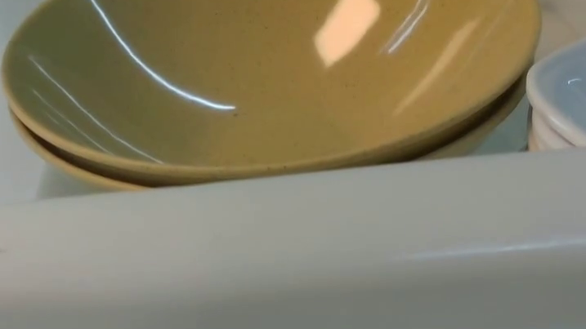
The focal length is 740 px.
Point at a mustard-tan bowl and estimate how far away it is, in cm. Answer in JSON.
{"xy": [275, 48], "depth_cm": 39.1}
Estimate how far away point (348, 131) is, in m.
0.357
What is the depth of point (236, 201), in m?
0.133
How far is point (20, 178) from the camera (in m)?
0.368
